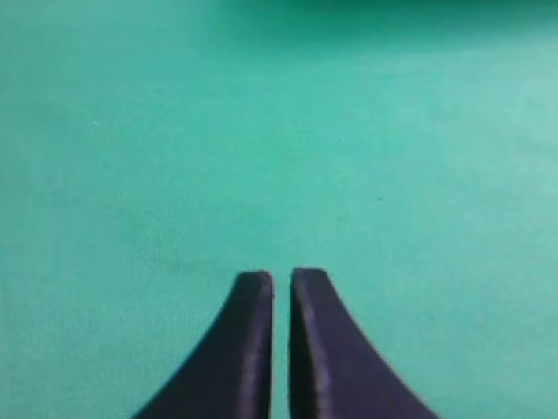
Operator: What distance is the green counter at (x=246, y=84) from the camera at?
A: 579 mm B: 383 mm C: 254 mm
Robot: B
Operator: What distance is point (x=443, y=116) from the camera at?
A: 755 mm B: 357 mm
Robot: B
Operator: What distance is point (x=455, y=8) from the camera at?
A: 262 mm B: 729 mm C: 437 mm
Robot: C
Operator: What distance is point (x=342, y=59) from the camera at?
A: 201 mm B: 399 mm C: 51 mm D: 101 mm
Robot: B
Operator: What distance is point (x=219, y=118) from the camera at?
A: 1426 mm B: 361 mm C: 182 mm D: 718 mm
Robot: B
